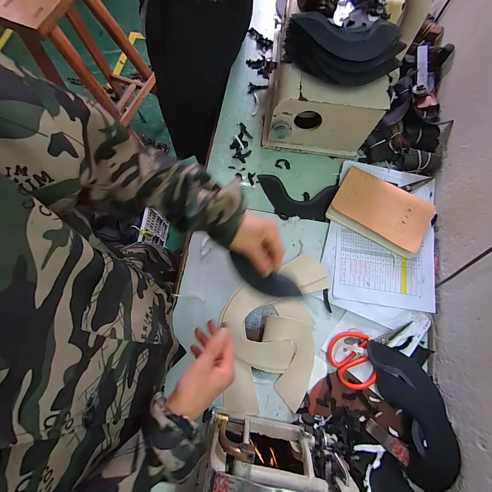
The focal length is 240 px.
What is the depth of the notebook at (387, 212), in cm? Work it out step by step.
Edge pixels: (337, 190), (425, 234)
Physical size: about 22.4 cm
Apparent size = sqrt((425 - 337)^2 + (234 - 190)^2) = 98 px
Depth = focal length * physical size / apparent size = 240 * 22.4 / 98 = 54.9 cm
